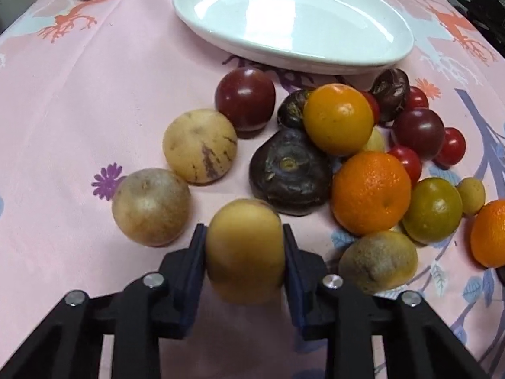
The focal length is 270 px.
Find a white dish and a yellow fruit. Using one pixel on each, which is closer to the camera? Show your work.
White dish: at (293, 20), depth ≈ 25.8 cm
Yellow fruit: at (244, 250), depth ≈ 9.5 cm
Depths: 9.5 < 25.8
Closer: yellow fruit
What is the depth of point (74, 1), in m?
0.323
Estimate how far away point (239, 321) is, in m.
0.111
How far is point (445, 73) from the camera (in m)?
0.238
